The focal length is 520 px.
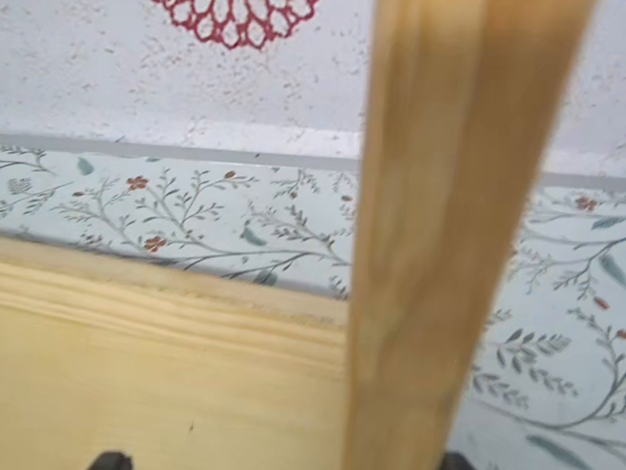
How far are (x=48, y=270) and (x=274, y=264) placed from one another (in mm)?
151

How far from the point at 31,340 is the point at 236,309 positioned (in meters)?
0.135

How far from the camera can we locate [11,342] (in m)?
0.327

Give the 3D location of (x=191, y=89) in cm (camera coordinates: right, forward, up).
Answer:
(-12.0, 49.2, 13.3)

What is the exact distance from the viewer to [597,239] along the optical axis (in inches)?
16.05

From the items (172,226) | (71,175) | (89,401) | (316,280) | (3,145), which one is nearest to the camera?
(89,401)

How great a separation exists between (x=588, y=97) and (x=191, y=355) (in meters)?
0.379

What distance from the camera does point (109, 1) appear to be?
0.441m

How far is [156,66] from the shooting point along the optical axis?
1.573 feet

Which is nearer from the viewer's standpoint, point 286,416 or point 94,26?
point 286,416

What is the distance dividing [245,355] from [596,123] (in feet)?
1.179

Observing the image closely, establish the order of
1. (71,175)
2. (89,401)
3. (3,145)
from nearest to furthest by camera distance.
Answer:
(89,401)
(71,175)
(3,145)

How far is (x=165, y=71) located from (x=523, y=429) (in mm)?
397

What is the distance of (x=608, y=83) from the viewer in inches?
17.52

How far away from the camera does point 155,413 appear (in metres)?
0.299

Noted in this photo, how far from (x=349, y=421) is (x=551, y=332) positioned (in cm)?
30.6

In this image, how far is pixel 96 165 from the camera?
467mm

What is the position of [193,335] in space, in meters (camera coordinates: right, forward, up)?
(-0.077, 0.331, -0.058)

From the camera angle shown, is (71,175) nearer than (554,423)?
No

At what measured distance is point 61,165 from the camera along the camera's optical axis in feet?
1.531

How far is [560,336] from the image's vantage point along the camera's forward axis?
0.344m

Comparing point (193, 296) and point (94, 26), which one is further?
point (94, 26)

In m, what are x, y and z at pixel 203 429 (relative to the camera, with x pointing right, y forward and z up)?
(-0.062, 0.294, -0.098)
